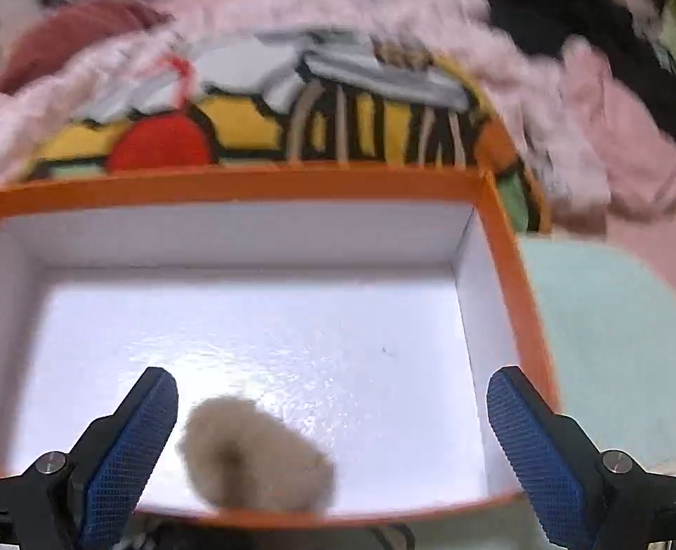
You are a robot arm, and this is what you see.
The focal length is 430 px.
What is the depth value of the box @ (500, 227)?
16.0 cm.
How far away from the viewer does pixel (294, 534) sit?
15.0 cm.
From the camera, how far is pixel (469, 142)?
23.6 cm.
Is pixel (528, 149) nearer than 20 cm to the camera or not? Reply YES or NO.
NO.
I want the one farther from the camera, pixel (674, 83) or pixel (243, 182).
Pixel (674, 83).
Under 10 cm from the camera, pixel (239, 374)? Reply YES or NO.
NO.
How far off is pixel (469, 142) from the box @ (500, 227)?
9.7 cm.
